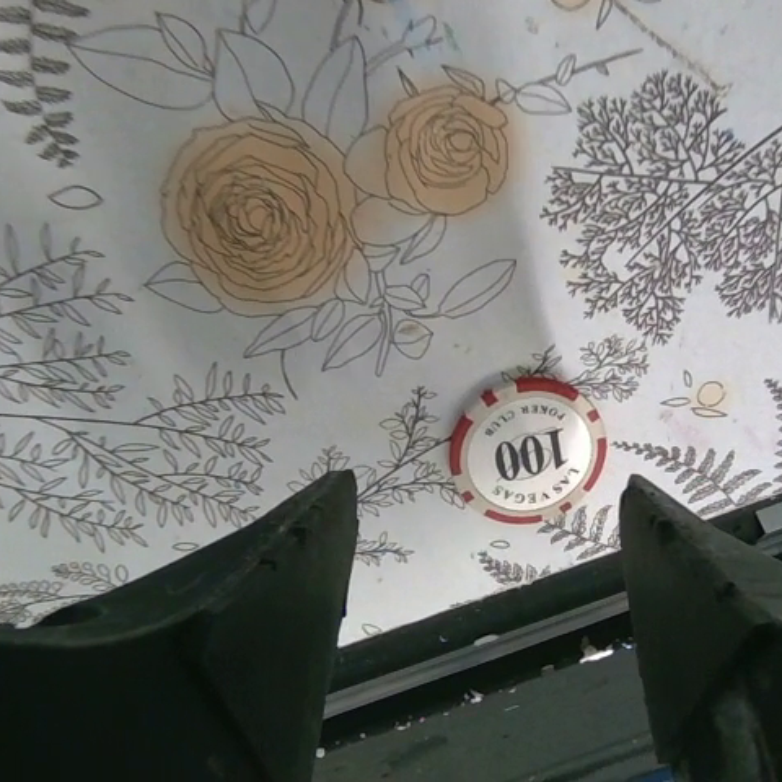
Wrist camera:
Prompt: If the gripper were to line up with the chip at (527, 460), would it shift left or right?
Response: right

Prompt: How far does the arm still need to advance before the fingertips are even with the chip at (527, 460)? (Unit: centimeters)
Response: 2.2cm

